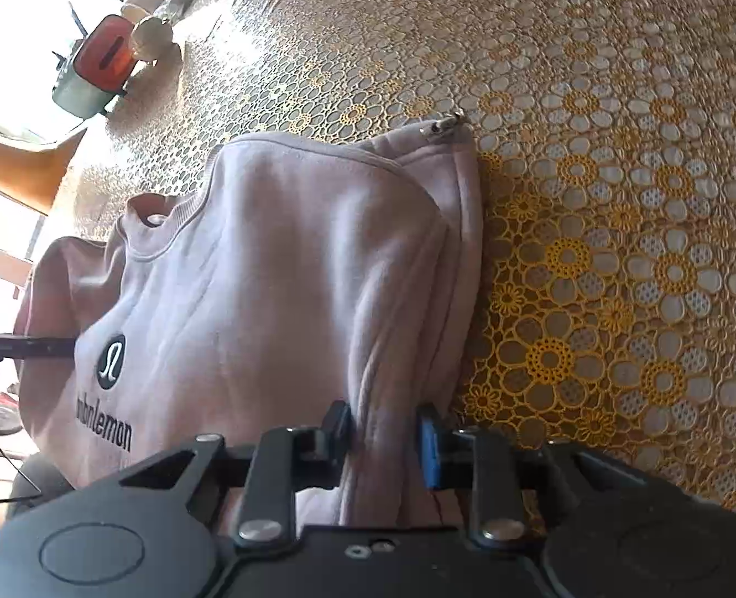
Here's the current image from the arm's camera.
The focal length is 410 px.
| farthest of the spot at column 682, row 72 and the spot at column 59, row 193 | The spot at column 59, row 193. |
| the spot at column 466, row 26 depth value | 23.4 centimetres. |
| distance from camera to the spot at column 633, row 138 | 15.7 centimetres. |
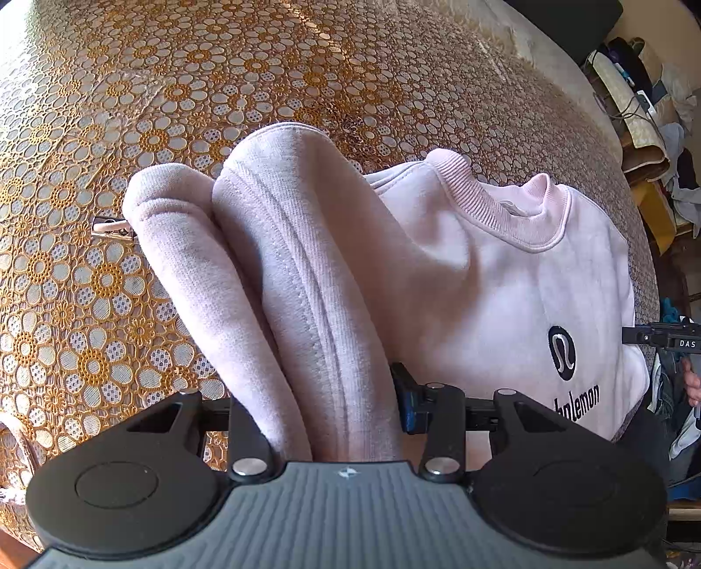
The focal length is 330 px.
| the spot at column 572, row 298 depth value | 20.6 centimetres. |
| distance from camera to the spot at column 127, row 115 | 15.7 centimetres. |
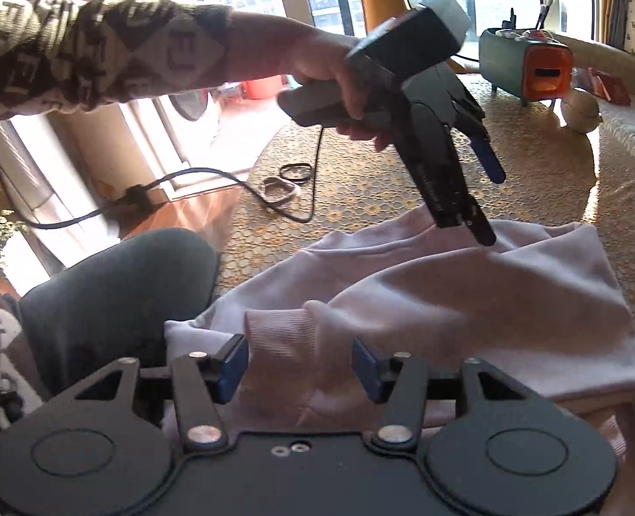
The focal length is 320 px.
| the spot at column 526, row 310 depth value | 21.5 centimetres. |
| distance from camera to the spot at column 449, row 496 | 3.6 centimetres. |
